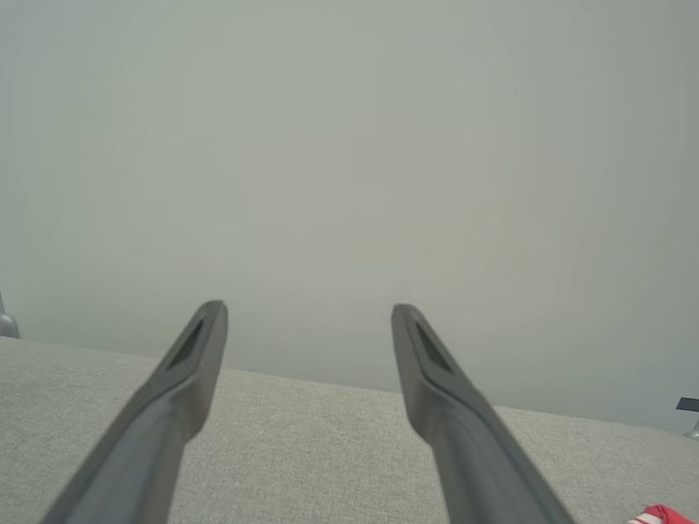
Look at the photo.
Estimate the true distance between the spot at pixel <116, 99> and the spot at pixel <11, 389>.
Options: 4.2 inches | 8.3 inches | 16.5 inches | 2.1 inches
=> 16.5 inches
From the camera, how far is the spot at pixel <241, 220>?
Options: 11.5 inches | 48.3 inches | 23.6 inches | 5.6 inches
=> 23.6 inches
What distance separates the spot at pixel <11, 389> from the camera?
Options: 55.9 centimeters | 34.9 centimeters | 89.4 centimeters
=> 34.9 centimeters
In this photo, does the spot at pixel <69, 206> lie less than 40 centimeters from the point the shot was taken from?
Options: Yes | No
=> No
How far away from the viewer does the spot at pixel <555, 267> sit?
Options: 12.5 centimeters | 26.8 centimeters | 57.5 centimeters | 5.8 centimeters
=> 57.5 centimeters
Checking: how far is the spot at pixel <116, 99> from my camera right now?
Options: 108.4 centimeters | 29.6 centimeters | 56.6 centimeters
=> 56.6 centimeters
